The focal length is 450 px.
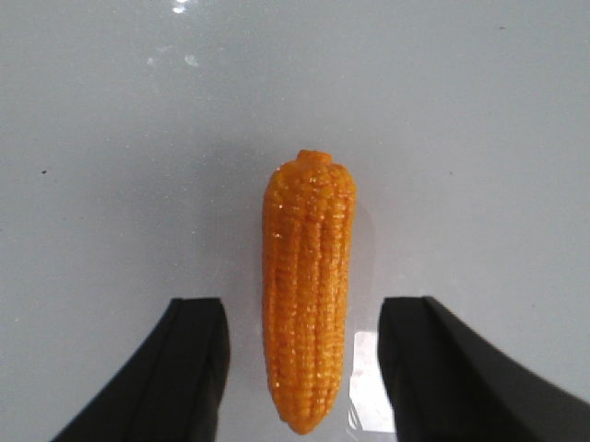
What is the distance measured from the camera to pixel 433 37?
25.3 cm

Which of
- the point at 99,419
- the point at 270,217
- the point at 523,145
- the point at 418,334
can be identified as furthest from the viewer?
the point at 523,145

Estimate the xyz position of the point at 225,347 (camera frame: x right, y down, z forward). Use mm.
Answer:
(-16, 33, 110)

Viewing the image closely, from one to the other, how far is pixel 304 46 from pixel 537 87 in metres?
0.13

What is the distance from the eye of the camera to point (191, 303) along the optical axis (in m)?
0.11

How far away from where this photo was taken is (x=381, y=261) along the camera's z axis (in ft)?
0.82

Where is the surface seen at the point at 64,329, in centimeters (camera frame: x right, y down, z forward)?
(-12.7, 6.7, 25.7)

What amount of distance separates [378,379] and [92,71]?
0.772ft

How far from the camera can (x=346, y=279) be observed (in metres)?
0.22

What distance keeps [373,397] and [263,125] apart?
161mm

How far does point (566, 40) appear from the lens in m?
0.25

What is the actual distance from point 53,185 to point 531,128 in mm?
267

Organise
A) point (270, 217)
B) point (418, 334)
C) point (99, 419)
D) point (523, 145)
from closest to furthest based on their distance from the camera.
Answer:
point (99, 419) < point (418, 334) < point (270, 217) < point (523, 145)

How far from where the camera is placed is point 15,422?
257 millimetres

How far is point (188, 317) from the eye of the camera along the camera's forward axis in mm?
103

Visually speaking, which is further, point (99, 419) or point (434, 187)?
point (434, 187)

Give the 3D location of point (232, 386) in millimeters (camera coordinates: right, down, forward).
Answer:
(-33, 97, 251)

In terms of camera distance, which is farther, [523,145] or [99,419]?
[523,145]

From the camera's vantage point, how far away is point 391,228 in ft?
0.82

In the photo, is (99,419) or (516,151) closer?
(99,419)

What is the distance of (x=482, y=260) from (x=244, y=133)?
0.486ft

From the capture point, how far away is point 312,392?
0.21 meters

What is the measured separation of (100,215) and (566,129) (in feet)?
0.86
